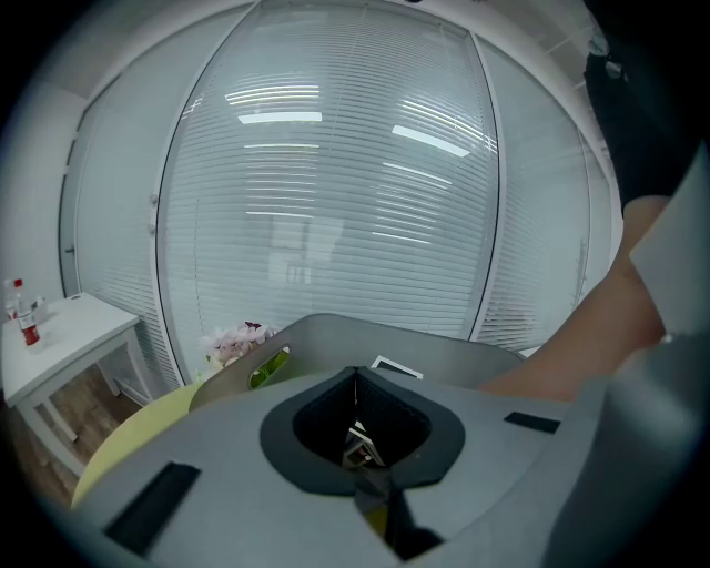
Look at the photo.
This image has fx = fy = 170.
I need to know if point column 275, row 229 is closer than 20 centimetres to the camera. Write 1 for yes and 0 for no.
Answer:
0
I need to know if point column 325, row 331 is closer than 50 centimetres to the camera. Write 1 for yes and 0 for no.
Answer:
1
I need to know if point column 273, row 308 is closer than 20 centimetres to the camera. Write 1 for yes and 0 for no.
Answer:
0
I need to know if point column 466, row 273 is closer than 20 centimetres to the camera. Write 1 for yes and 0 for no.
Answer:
0
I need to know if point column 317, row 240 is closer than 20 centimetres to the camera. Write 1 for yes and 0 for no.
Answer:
0
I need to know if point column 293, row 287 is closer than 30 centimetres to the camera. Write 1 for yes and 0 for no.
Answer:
0
